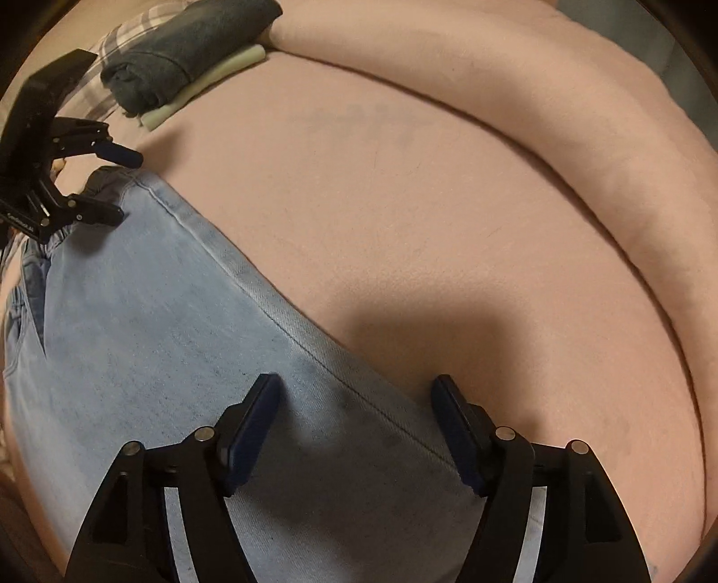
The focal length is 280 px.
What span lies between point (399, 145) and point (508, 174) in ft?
0.218

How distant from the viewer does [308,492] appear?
3.40 inches

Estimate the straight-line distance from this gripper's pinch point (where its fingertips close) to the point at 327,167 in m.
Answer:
0.111

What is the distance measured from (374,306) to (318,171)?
3.16 inches

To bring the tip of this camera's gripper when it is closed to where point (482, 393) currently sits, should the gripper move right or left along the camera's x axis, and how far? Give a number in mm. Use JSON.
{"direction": "right", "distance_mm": 46}

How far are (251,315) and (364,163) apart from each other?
0.315ft

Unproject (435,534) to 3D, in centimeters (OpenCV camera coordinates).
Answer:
(3.1, 8.9, 7.8)

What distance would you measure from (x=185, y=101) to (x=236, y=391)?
0.943ft

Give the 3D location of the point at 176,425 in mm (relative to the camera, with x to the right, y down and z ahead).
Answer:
(-77, 51, 92)

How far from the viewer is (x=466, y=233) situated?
4.64 inches

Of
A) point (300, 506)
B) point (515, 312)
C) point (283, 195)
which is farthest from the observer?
point (283, 195)

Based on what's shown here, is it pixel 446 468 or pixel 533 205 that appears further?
pixel 533 205

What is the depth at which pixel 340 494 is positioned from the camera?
0.086 metres

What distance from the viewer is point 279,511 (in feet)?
0.273

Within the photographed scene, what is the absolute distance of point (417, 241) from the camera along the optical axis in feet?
0.383

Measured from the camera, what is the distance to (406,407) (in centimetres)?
9.6

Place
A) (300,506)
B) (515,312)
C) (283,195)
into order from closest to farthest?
(300,506)
(515,312)
(283,195)

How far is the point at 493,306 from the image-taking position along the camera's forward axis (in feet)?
0.347

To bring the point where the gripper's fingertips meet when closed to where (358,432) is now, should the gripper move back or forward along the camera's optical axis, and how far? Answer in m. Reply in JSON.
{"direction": "back", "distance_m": 0.035}

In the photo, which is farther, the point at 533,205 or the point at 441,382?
the point at 533,205

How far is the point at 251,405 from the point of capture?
8.1cm

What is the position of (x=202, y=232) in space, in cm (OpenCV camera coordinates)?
(-7.8, -3.7, 12.2)

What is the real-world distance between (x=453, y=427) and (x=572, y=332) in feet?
0.248

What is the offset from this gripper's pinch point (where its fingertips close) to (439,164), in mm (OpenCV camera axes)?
(44, -114, 4)

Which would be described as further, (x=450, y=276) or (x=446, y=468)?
(x=450, y=276)

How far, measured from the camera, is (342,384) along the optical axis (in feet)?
0.328
